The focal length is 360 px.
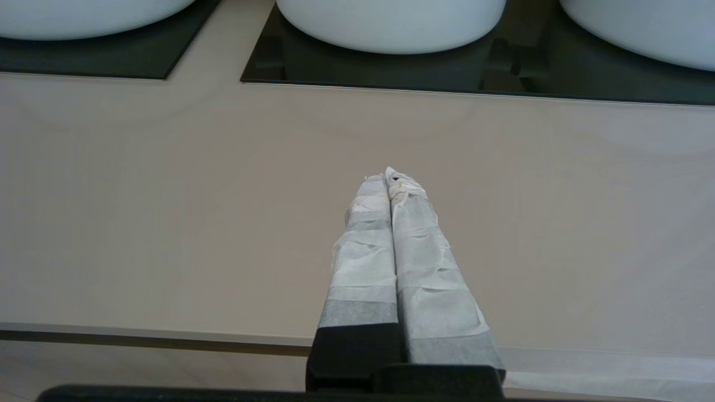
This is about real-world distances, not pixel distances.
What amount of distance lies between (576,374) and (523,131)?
212 millimetres

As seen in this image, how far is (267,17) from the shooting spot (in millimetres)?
468

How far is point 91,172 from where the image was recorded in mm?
297

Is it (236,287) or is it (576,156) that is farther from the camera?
(576,156)

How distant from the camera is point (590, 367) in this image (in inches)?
8.26

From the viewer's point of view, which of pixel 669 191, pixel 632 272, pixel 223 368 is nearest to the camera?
pixel 223 368

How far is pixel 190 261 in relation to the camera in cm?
24.8

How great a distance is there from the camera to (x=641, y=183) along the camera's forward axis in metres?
0.298

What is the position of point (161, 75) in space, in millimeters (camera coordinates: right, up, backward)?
(-216, 138, -385)

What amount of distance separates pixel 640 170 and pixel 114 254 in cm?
42.3

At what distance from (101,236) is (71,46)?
0.298m

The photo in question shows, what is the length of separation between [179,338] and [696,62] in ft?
1.821

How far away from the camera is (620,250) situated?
258 millimetres

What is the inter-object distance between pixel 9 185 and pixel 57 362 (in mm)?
166

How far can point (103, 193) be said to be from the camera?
0.284m

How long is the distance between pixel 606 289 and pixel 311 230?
206mm

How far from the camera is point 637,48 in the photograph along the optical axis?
1.334ft

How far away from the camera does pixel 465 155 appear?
315mm

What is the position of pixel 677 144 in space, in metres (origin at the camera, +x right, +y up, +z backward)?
(0.290, 0.053, -0.326)

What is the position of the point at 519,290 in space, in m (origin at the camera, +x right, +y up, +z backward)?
(0.106, -0.058, -0.238)

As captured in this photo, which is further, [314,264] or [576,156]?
[576,156]

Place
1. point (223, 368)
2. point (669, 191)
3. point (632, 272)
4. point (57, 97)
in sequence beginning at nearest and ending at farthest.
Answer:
point (223, 368), point (632, 272), point (669, 191), point (57, 97)
